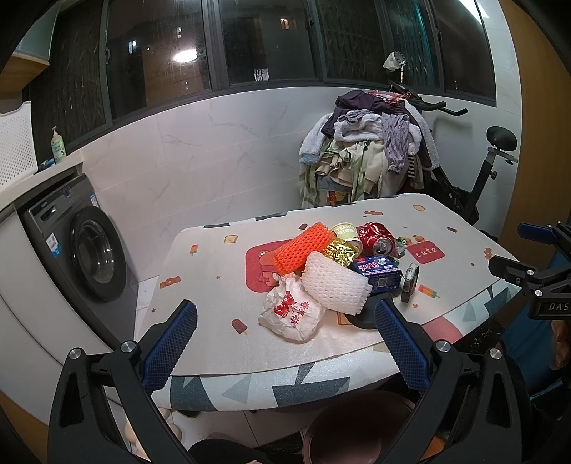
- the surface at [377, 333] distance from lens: 34 cm
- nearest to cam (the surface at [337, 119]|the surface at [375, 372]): the surface at [375, 372]
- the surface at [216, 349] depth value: 35 cm
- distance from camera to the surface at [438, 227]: 56 cm
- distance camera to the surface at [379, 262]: 42 cm
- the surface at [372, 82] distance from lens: 141 cm
